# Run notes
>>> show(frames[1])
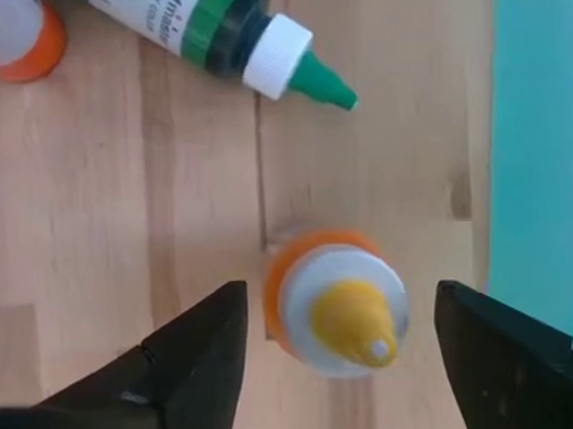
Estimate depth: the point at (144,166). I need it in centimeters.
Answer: 19.0cm
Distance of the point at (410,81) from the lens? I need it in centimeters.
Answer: 19.6cm
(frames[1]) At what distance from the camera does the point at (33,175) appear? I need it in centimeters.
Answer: 18.8cm
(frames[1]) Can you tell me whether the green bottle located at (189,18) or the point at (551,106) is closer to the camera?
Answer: The green bottle located at (189,18)
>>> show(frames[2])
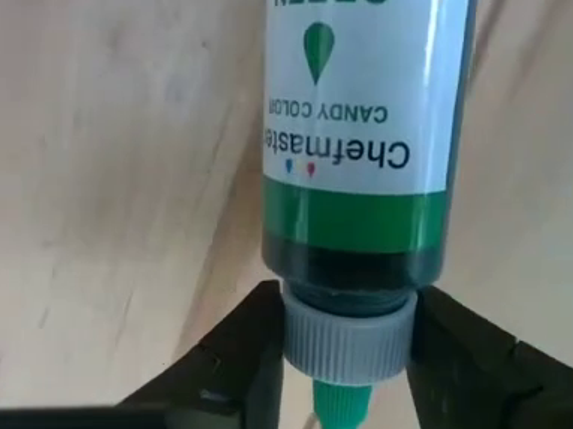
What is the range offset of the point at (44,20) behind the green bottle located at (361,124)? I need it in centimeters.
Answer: 3.5cm
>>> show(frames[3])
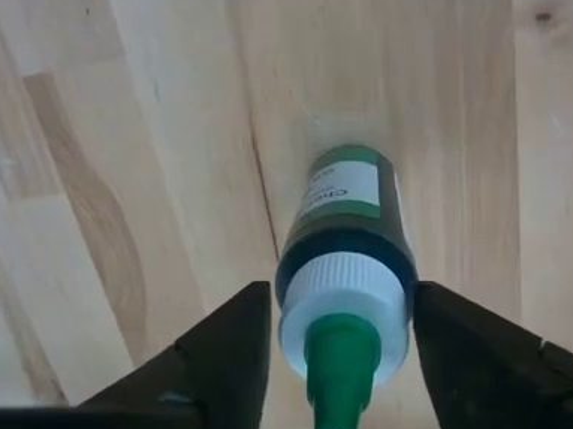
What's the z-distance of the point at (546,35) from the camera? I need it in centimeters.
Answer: 15.2cm
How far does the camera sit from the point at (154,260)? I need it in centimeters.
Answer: 20.9cm
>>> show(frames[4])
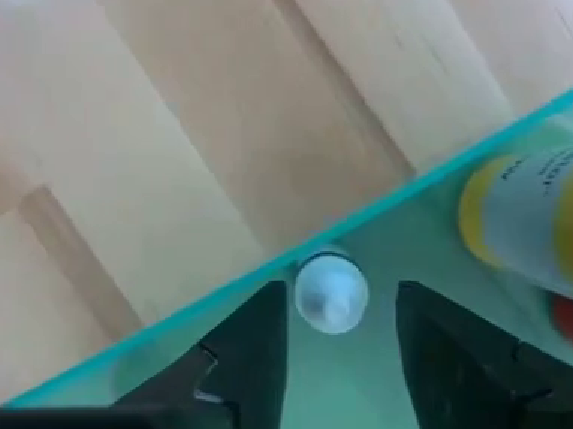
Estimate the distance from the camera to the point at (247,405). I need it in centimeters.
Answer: 6.1cm
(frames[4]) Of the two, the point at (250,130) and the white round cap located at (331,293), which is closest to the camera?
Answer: The white round cap located at (331,293)
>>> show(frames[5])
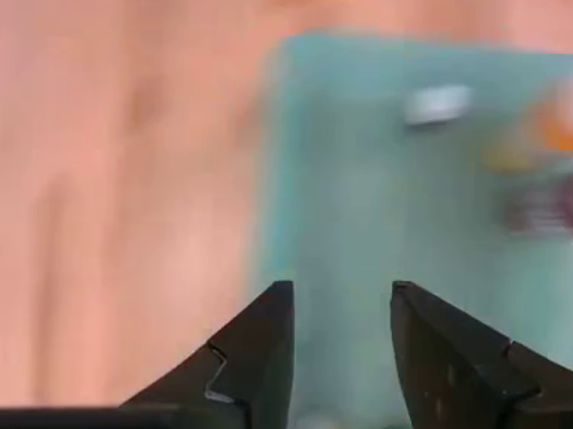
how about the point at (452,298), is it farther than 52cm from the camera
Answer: No
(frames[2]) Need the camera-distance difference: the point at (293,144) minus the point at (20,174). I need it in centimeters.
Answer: -3.9cm
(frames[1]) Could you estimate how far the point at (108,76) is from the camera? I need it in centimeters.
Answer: 19.0cm
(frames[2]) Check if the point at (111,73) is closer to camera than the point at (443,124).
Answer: No
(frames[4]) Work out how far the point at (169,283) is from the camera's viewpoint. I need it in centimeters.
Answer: 15.2cm
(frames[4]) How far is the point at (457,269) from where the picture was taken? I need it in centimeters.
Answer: 14.9cm
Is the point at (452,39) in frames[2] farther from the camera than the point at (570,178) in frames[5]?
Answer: No
